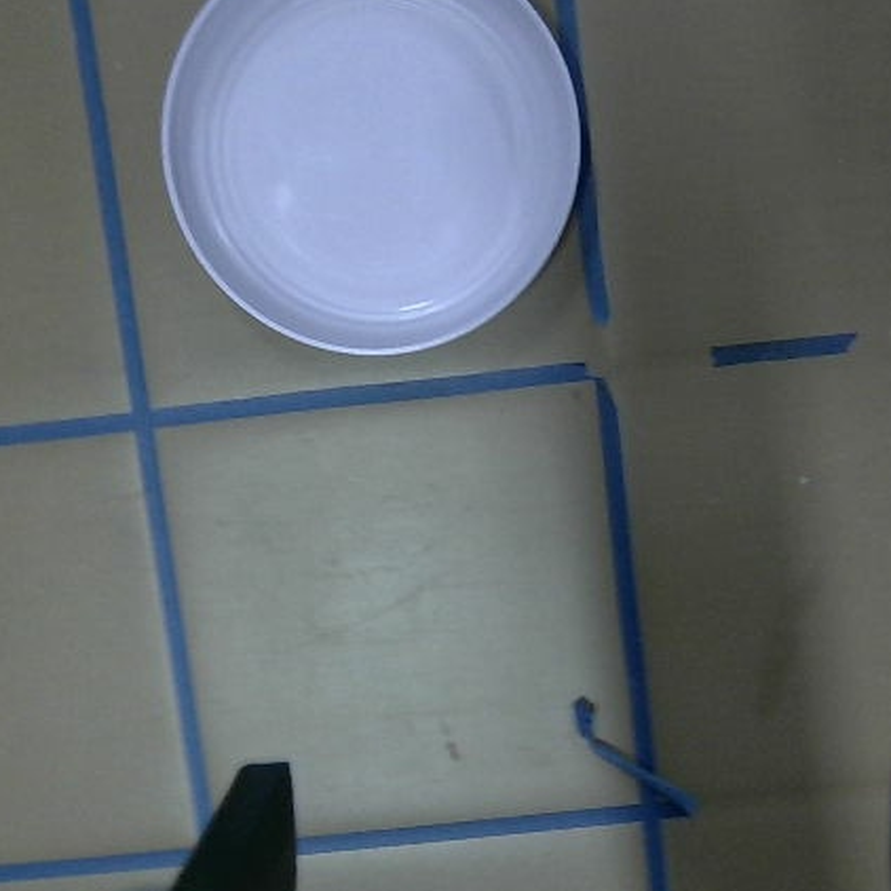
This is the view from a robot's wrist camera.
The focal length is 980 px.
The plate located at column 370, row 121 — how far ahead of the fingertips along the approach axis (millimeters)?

340 millimeters

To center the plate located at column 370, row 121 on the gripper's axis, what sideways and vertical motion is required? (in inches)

3.5 inches left, 6.7 inches up

